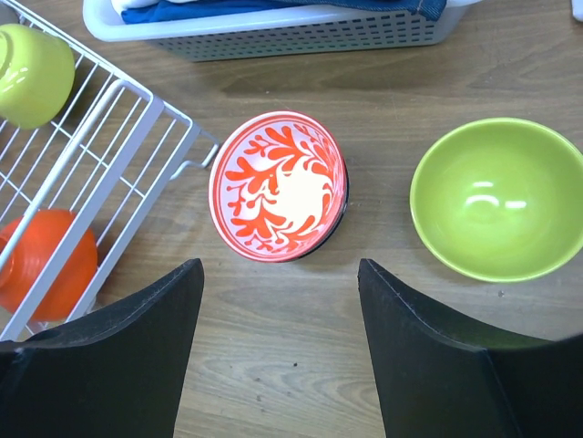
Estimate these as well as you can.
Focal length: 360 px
What lateral offset do the fingertips have to make up to be aligned with the red-patterned bowl near (278, 191)? Reply in plain English. Answer: 0.7 cm left, approximately.
What lateral offset do the fingertips have to make up to be aligned with the lime-green bowl near (496, 187)? Reply in plain English. Answer: 15.9 cm right to line up with the lime-green bowl near (496, 187).
What depth does the camera see the lime-green bowl near (496, 187) at? Reply in plain English. Answer: About 26.6 cm.
What is the depth value of the red-patterned bowl near (278, 191)? Reply in plain English. Answer: Maybe 31.4 cm.
